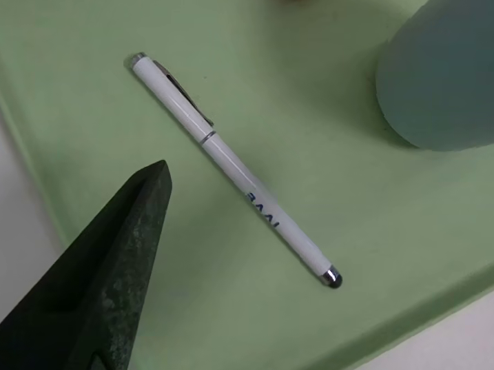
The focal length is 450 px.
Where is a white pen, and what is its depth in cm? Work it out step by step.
Pixel: (234, 167)
Edge pixels: (135, 55), (340, 285)
Span in the image = √((340 − 135)² + (285 − 55)²) = 308 px
Real span ≈ 14.0 cm
Depth = focal length × real span ÷ span in the image = 450 × 14.0 ÷ 308 = 20.5 cm
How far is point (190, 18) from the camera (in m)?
0.207
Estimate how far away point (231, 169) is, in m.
0.203
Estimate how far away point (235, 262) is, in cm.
20.5
